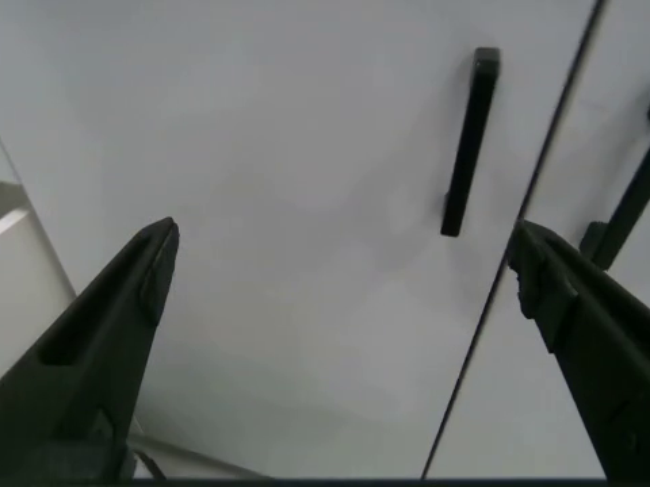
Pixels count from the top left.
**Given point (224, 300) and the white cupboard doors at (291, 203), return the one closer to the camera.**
the white cupboard doors at (291, 203)

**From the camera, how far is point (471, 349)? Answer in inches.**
about 13.9 in

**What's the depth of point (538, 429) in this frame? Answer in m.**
about 0.387 m

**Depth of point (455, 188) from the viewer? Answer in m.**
about 0.238 m

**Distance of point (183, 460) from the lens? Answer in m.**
about 0.647 m

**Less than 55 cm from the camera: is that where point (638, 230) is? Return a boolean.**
true

